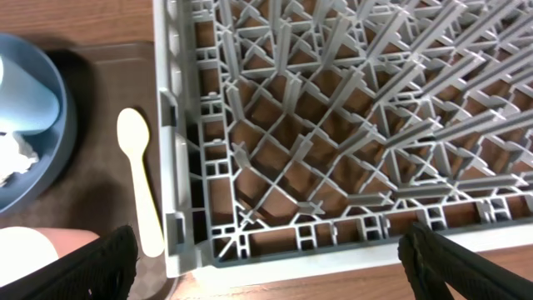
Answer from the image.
Is the list [the cup at pixel x=28, y=101, the spoon at pixel x=132, y=127] already sorted by image x from smallest to largest, with x growing rightward?

yes

Which side edge of the image does the cup at pixel x=28, y=101 manage to be nearer to than the spoon at pixel x=132, y=127, left or right?

left

